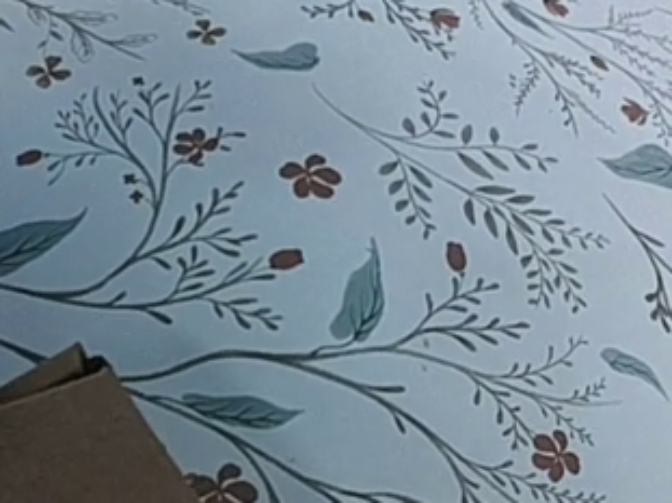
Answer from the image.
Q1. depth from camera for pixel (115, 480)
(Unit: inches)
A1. That's 4.0 inches.

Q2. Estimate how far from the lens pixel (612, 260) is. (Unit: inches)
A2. Pixel (612, 260) sits about 8.8 inches away.

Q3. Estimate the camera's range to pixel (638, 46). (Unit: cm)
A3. 28.0 centimeters or so.

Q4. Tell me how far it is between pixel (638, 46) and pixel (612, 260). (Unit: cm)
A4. approx 11.0 centimeters

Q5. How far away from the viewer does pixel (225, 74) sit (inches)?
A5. Around 9.2 inches.

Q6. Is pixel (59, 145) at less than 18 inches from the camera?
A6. Yep.

